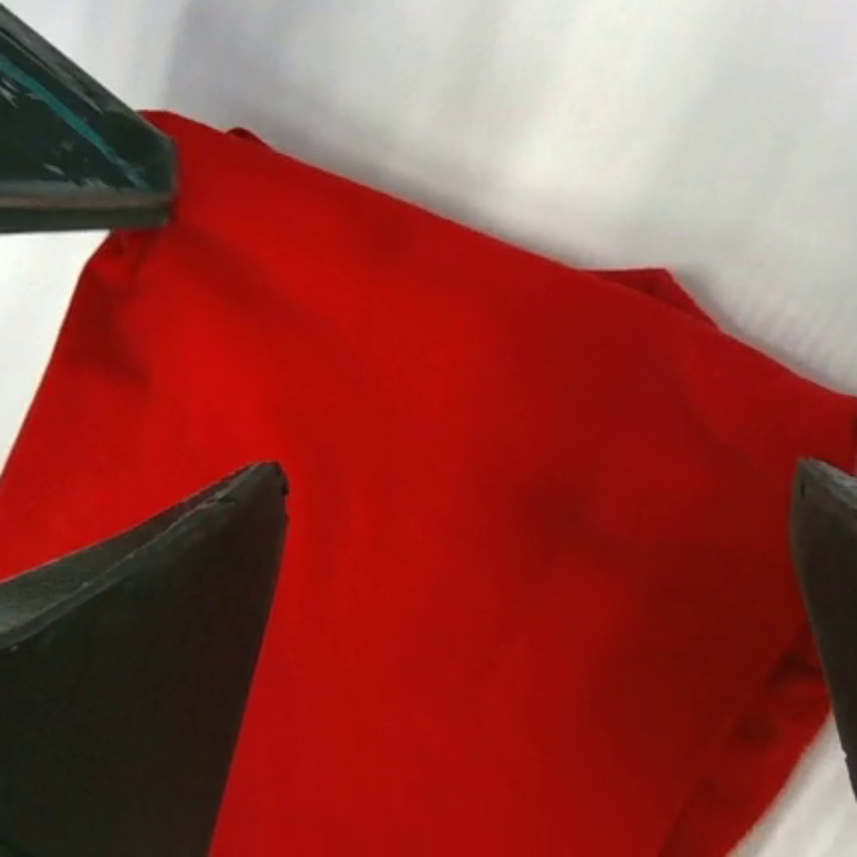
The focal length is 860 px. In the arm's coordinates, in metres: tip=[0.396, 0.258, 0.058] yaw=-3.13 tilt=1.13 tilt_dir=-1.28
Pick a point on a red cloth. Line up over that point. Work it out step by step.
Red cloth: at (537, 686)
Going straight down, the gripper lands at: (625, 488)
Error right in the image ≈ -0.021 m
Error up in the image ≈ -0.042 m
Image right, in the arm's axes = (cos(yaw), sin(yaw)) = (cos(-3.13), sin(-3.13)) = (-1.000, -0.012)
Image up, in the arm's axes = (-sin(yaw), cos(yaw)) = (0.012, -1.000)
Move = error right × image right + error up × image up = -0.021 × (-1.000, -0.012) + (-0.042) × (0.012, -1.000) = (0.020, 0.042) m
New position = tip + move = (0.396, 0.258) + (0.020, 0.042) = (0.416, 0.300) m
Distance to move = √(0.020² + 0.042²) = 0.047 m
Lined up already (within 0.02 m)? 0.047 ≥ 0.02, so no
